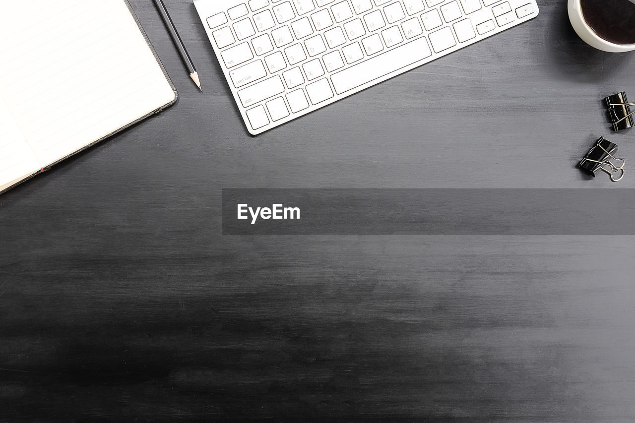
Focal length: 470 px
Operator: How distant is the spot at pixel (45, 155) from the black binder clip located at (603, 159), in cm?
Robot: 49.5
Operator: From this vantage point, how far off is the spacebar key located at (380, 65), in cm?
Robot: 42.4
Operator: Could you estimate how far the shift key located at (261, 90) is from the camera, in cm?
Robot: 42.1
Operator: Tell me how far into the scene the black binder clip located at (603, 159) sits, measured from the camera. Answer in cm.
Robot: 43.2
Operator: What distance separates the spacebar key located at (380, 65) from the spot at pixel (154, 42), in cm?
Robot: 20.5
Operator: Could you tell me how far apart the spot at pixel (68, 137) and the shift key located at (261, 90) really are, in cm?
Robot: 17.1
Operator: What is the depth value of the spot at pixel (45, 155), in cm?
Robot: 40.9
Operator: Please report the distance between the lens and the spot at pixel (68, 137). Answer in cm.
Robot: 41.1
